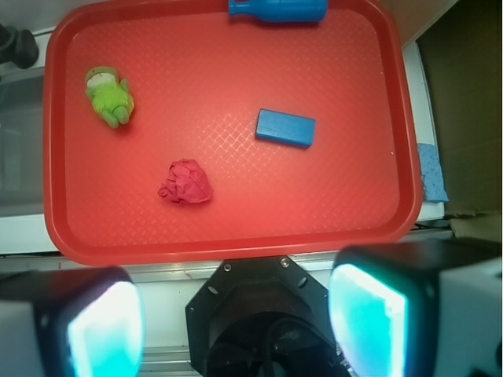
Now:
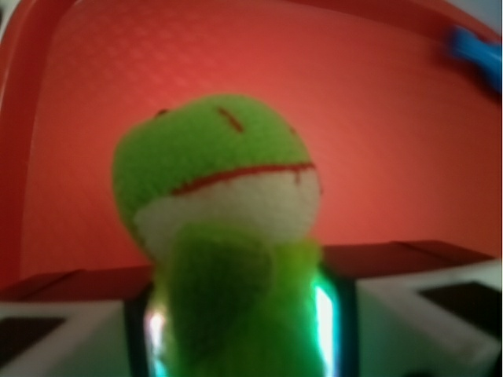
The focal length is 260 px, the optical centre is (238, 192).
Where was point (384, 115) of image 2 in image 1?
[206, 53]
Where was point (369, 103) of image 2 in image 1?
[198, 49]
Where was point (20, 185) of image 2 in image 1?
[62, 109]
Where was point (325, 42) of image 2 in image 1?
[175, 29]
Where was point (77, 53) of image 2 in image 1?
[78, 56]
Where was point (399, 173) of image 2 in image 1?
[217, 75]
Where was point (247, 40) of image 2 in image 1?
[142, 37]
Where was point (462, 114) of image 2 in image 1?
[248, 43]
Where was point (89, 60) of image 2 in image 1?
[83, 58]
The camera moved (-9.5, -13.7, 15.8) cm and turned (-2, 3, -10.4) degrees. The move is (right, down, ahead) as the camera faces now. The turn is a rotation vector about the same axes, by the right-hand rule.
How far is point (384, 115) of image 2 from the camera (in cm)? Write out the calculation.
Match in image 1: (206, 53)
Lens distortion: small
With the camera's turn undone = (206, 53) rotated by (2, -3, 10.4) degrees = (219, 35)
Parallax in x = 219 - 384 = -165 px
Pixels from centre = 219 - 238 = -19 px
Depth = (focal length * move right - pixels from centre * move ahead) / parallax = (260 * (-9.5) - (-19) * 15.8) / (-165) = (-2470 - (-300.2)) / (-165) = -2169.8 / (-165) = 13.2 cm
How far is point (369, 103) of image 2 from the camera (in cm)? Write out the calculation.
Match in image 1: (198, 49)
Lens distortion: small
With the camera's turn undone = (198, 49) rotated by (2, -3, 10.4) degrees = (211, 30)
Parallax in x = 211 - 369 = -158 px
Pixels from centre = 211 - 238 = -27 px
Depth = (focal length * move right - pixels from centre * move ahead) / parallax = (260 * (-9.5) - (-27) * 15.8) / (-158) = (-2470 - (-426.6)) / (-158) = -2043.4 / (-158) = 12.9 cm
